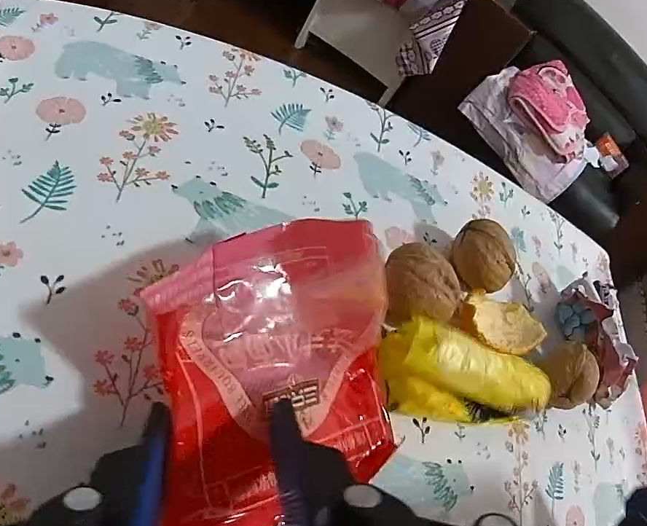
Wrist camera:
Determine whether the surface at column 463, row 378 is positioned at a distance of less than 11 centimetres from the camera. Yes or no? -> No.
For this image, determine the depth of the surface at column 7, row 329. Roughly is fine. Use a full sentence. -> By my estimate, the surface at column 7, row 329 is 11 centimetres from the camera.
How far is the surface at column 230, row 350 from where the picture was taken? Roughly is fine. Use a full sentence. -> From the viewpoint of this photo, the surface at column 230, row 350 is 11 centimetres away.
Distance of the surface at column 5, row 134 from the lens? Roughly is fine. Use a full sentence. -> The distance between the lens and the surface at column 5, row 134 is 15 centimetres.
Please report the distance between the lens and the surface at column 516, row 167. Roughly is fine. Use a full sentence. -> The camera depth at the surface at column 516, row 167 is 118 centimetres.
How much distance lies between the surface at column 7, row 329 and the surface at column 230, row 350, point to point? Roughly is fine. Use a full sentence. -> Going straight from the surface at column 7, row 329 to the surface at column 230, row 350 covers 7 centimetres.
